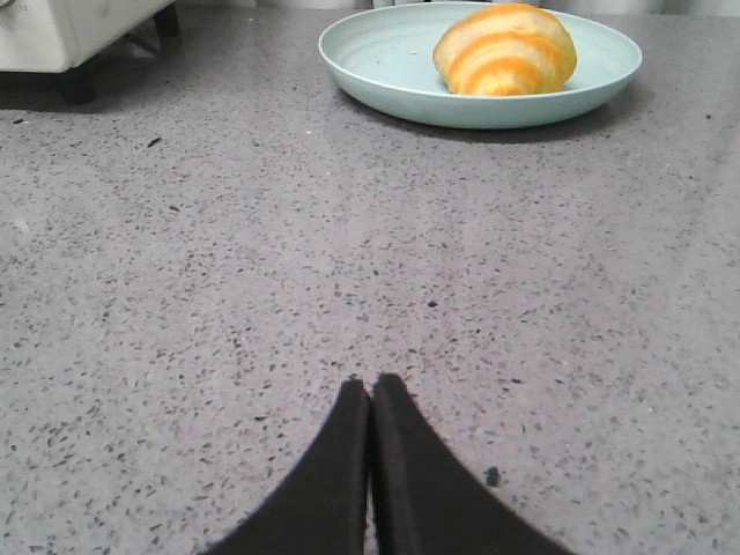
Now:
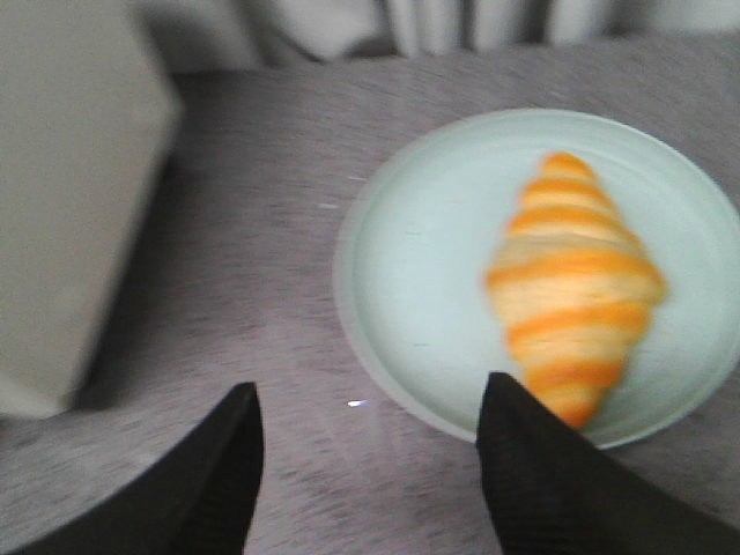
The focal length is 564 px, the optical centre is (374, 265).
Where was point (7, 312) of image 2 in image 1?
out of view
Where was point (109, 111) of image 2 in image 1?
out of view
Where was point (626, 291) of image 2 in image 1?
[542, 27]
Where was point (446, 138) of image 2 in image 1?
[413, 18]
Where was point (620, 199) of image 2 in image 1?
hidden
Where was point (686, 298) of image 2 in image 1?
[594, 85]
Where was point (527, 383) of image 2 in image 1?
[464, 89]
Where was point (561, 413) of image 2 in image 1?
[489, 93]
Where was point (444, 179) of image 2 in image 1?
[409, 44]
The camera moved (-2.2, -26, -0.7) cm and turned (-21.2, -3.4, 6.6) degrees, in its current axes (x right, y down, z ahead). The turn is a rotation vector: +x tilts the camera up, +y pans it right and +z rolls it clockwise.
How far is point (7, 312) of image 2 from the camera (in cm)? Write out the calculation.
Same point in image 1: out of view, so can't triangulate
Estimated depth ≈ 23.2 cm
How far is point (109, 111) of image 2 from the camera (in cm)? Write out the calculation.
Same point in image 1: out of view, so can't triangulate
Estimated depth ≈ 29.9 cm
